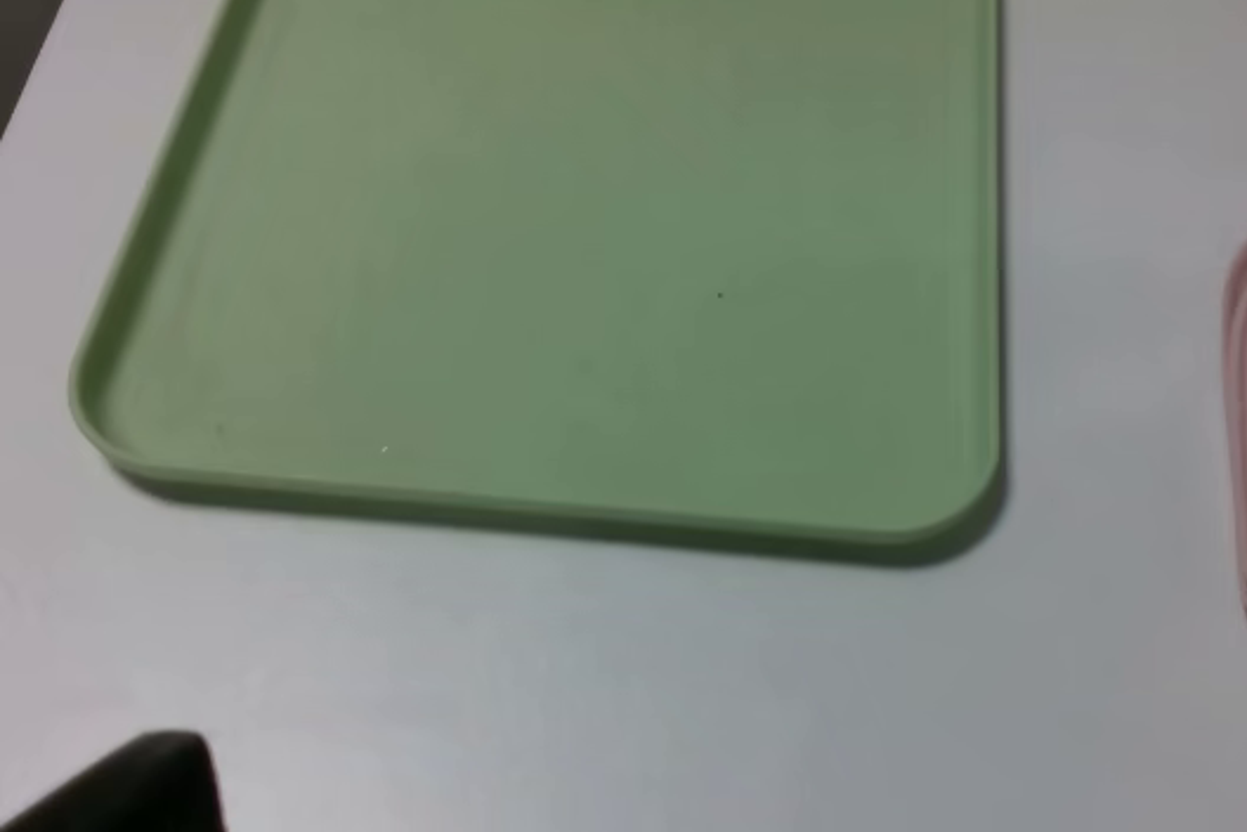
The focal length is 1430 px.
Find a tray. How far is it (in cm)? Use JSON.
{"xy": [570, 209], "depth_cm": 44.8}
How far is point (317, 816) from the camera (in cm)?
34.2
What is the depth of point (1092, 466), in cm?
40.5
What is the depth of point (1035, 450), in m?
0.408
